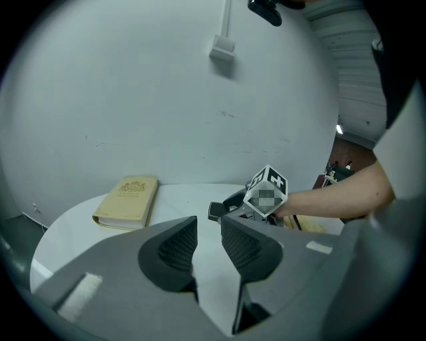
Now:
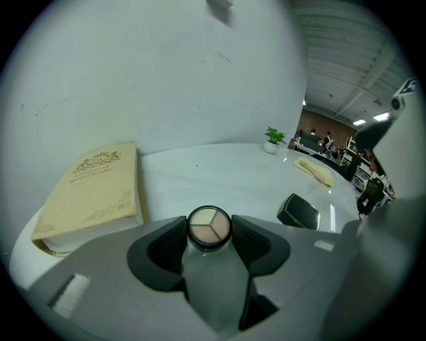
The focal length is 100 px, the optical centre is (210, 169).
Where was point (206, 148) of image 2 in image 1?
[205, 188]
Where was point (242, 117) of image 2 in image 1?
[247, 162]
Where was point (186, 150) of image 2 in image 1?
[190, 187]
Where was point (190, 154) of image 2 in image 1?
[191, 191]
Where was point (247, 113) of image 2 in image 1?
[253, 158]
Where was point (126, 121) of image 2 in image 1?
[153, 163]
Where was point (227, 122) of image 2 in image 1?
[231, 167]
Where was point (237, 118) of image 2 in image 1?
[242, 163]
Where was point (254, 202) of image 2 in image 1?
[205, 238]
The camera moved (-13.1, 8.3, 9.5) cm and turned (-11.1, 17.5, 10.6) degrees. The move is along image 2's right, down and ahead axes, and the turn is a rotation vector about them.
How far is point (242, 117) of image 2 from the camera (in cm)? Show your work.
Same point in image 1: (247, 162)
Lens distortion: too large to triangulate
Depth by eye ≈ 42.2 cm
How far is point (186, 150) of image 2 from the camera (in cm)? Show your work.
Same point in image 1: (190, 187)
Lens distortion: small
Without the rotation = (190, 187) rotated by (11.1, -17.5, -10.6) degrees = (158, 175)
Shift in x = 158 − 186 = -28 px
Pixels from centre = 158 − 210 = -52 px
Depth = (focal length × move right − pixels from centre × move ahead) / shift = (100 × (-13.1) − (-52) × 9.5) / (-28) = (-1310 − (-494)) / (-28) = -816 / (-28) = 29.1 cm
